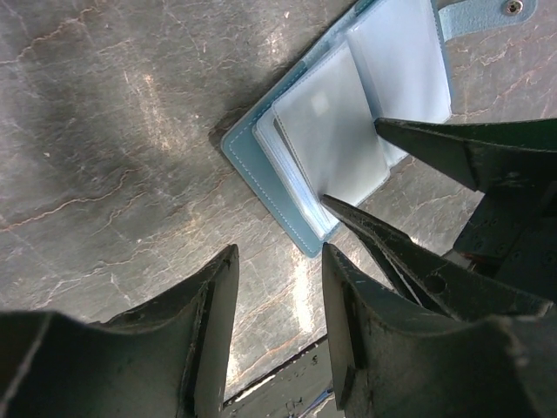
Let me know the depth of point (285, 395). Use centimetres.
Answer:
Approximately 25.9 cm
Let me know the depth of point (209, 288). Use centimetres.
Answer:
Approximately 9.6 cm
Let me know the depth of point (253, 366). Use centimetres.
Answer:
Approximately 22.7 cm
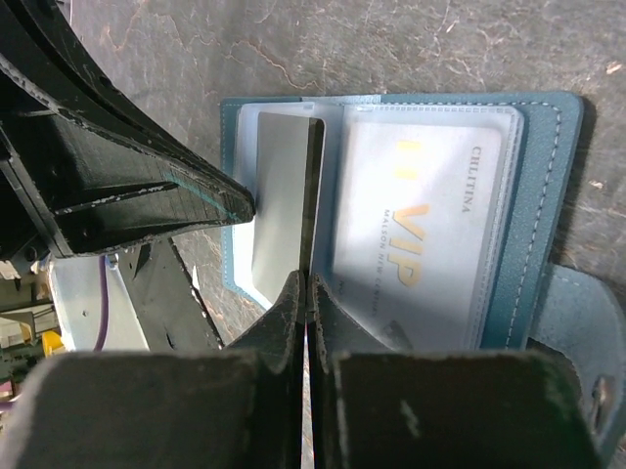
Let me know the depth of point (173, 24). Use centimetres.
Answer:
Approximately 24.7 cm
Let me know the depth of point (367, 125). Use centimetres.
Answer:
Approximately 12.8 cm
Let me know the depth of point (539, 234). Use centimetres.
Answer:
Approximately 9.5 cm
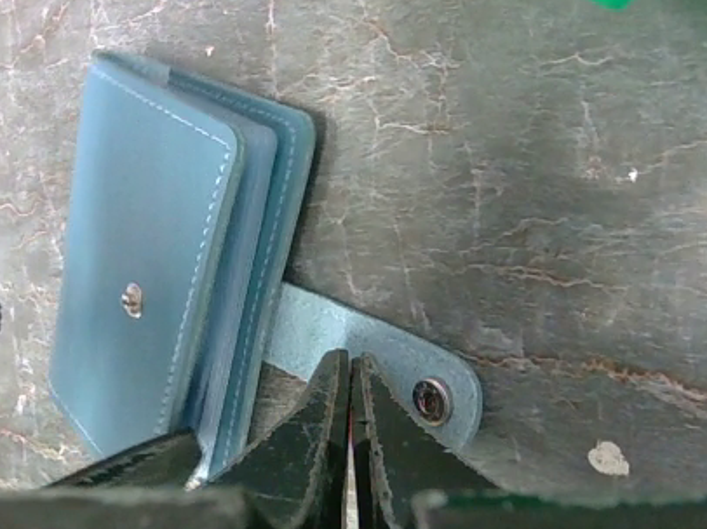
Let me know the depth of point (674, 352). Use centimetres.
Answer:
Approximately 11.3 cm
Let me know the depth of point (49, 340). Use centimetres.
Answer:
Approximately 24.4 cm
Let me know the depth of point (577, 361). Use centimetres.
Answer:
Approximately 12.3 cm
